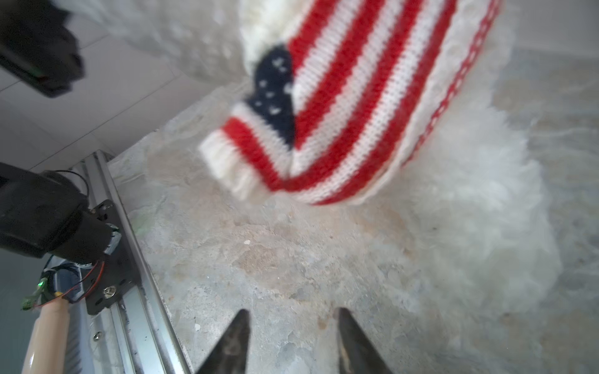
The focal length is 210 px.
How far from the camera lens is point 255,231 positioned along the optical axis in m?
0.308

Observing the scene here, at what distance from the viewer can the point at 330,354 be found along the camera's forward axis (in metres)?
0.213

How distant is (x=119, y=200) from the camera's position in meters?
0.406

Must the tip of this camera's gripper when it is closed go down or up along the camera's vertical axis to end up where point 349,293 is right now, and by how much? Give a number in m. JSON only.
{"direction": "down", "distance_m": 0.047}

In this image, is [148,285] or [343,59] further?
[148,285]

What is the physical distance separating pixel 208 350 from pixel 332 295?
15.1 centimetres

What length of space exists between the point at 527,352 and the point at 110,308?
0.468 meters

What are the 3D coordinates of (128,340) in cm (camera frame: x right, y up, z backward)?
(-19.9, -16.1, -26.1)

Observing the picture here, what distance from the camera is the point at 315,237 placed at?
0.284 meters

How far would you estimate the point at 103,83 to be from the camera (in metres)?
0.478

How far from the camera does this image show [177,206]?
36.7 centimetres

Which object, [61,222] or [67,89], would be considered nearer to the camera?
[67,89]

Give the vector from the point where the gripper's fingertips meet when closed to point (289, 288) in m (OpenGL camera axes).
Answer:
(0.002, -0.048, -0.162)

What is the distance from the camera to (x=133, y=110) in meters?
0.537

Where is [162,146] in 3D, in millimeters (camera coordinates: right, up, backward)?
(-285, 118, -476)

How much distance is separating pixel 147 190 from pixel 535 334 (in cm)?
55.8

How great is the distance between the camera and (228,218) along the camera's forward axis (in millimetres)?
331

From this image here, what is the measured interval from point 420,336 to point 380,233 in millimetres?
107

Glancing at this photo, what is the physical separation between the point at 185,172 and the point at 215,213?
0.424 feet

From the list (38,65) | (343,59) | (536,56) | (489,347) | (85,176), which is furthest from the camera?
(85,176)

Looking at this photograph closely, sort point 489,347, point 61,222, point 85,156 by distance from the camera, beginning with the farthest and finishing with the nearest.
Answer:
point 85,156
point 61,222
point 489,347

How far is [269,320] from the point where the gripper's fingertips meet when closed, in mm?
167

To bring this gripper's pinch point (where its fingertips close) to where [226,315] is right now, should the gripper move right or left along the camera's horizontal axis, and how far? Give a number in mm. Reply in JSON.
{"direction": "left", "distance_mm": 74}

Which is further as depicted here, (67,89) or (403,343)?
(403,343)

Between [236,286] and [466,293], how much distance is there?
258 mm

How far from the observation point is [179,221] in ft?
1.143

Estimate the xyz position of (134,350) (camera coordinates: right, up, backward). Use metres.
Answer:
(-0.185, -0.168, -0.253)
